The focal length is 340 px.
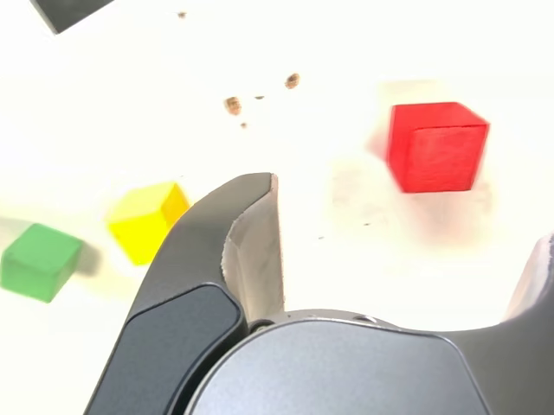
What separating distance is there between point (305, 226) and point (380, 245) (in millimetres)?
63

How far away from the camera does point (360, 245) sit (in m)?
0.270

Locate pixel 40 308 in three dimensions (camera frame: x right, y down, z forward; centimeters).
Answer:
(-23.4, 10.0, 33.4)

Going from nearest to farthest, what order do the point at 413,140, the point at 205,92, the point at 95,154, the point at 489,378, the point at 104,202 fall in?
the point at 489,378 < the point at 413,140 < the point at 205,92 < the point at 95,154 < the point at 104,202

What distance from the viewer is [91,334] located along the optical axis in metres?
0.354

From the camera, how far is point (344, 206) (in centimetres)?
25.0

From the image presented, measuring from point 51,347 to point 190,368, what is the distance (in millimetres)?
408

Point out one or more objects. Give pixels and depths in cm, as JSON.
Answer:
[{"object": "red cube", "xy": [434, 146], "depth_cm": 17.2}, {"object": "green cube", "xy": [39, 261], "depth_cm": 24.9}, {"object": "yellow cube", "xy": [146, 220], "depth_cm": 21.7}]

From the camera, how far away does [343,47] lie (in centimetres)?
19.1

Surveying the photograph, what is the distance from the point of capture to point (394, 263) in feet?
0.913

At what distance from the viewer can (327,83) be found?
20.2cm

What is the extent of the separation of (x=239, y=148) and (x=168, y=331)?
0.575 ft

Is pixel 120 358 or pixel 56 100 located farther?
pixel 56 100

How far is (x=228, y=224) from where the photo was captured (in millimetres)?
87

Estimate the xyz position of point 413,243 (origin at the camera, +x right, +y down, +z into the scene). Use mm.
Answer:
(110, 28, 266)

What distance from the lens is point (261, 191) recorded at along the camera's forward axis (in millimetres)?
99

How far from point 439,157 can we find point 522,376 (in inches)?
5.67

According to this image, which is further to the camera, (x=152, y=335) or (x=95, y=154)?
(x=95, y=154)
